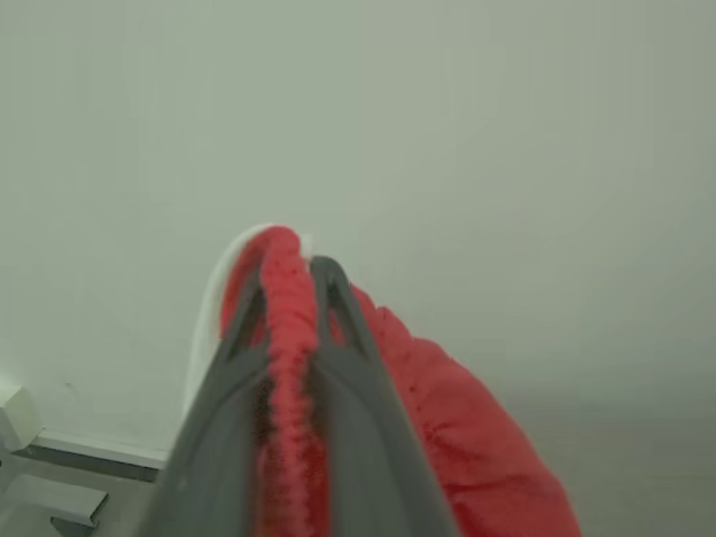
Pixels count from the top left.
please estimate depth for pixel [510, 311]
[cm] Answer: approximately 50.0 centimetres
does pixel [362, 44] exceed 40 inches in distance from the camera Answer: nope
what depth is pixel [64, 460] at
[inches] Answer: approximately 29.0 inches
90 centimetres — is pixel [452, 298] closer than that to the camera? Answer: yep
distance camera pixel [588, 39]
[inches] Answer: approximately 15.7 inches
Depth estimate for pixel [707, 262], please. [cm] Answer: approximately 44.3 centimetres
